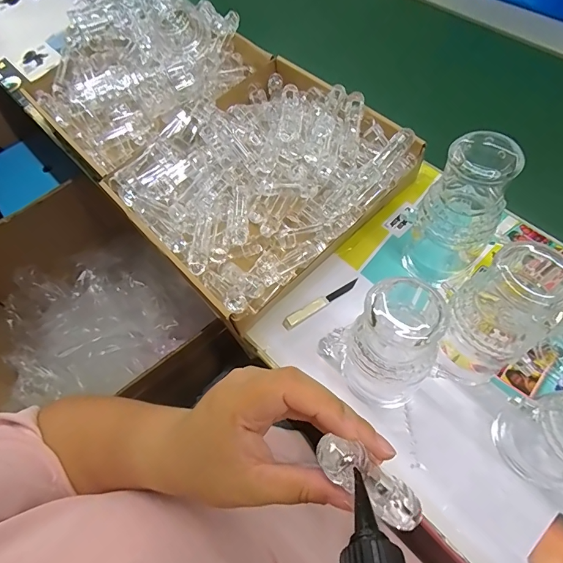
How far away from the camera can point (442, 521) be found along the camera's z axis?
0.353 metres

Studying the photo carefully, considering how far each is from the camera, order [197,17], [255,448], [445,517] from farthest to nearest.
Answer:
[197,17] > [445,517] > [255,448]

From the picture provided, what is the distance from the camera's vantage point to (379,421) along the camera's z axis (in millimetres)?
397

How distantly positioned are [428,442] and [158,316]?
0.625 meters

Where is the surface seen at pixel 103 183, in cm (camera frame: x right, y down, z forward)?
(-22.4, -12.4, 49.7)

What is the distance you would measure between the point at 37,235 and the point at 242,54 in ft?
1.737

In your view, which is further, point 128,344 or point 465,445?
point 128,344

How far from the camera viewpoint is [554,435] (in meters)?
0.283

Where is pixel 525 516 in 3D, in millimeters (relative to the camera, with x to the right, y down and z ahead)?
(214, 206, 346)

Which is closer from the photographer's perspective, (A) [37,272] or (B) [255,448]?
(B) [255,448]

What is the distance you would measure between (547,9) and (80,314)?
104.0cm

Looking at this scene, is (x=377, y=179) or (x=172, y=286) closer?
(x=377, y=179)

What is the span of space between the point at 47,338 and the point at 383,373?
30.88 inches

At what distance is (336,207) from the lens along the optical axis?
453mm

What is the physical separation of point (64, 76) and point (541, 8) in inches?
31.38

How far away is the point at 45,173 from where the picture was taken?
100.4 centimetres

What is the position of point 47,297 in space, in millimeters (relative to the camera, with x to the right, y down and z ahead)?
(-511, 34, 860)

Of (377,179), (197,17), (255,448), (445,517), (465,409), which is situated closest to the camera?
(255,448)

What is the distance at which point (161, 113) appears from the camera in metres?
0.575

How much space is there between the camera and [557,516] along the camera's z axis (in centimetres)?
34.3

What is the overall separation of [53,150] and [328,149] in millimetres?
833

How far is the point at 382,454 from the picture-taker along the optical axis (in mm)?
203

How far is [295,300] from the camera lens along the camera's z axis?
461 mm
